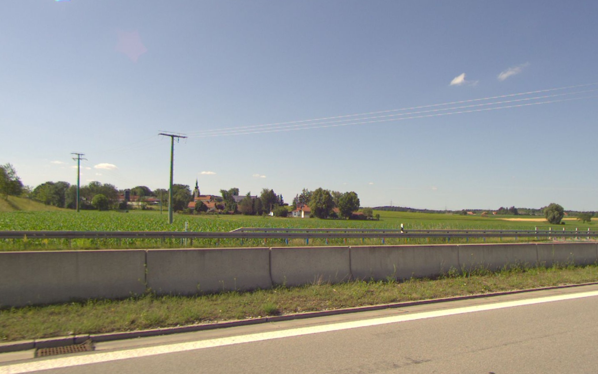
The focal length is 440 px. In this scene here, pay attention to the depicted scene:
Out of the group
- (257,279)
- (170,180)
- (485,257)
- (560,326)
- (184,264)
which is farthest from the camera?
(170,180)

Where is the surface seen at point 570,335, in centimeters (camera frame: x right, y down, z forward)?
(360, 190, 568)

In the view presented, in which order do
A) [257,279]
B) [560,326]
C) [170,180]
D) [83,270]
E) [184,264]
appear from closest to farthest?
1. [560,326]
2. [83,270]
3. [184,264]
4. [257,279]
5. [170,180]

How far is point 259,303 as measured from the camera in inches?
268

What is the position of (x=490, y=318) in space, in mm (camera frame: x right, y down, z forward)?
(2947, 1945, 6595)

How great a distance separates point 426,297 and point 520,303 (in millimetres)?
1678

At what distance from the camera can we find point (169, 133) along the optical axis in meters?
59.9

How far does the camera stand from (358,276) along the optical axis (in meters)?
9.26

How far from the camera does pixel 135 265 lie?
7.13m

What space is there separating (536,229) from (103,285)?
37.1 metres

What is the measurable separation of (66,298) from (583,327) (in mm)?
7546

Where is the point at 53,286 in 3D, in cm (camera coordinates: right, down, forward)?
(-368, 143, 641)

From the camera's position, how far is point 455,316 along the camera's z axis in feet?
22.5

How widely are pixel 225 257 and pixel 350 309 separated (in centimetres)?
245

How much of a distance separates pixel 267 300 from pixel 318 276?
1.98m

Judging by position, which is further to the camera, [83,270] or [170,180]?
[170,180]

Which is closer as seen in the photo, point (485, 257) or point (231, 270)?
point (231, 270)

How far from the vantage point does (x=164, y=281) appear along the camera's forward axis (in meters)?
7.30

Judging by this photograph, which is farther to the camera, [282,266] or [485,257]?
[485,257]

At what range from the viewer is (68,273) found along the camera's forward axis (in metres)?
6.60

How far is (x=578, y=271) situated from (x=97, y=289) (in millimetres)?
12251

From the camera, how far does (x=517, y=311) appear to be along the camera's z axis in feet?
24.1

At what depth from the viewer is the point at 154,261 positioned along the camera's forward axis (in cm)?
729
